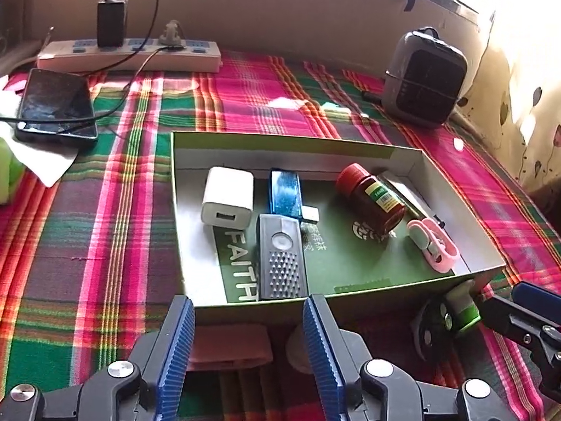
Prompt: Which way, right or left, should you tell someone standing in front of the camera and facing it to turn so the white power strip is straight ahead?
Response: Right

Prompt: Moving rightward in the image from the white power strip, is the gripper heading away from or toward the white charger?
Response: Toward

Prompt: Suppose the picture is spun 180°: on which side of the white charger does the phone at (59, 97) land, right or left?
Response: Right

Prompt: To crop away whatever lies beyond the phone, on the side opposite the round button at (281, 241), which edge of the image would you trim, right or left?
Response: Left

